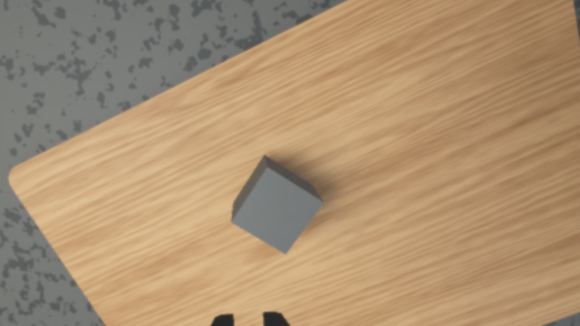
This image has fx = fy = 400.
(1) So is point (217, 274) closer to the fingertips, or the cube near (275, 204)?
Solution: cube near (275, 204)
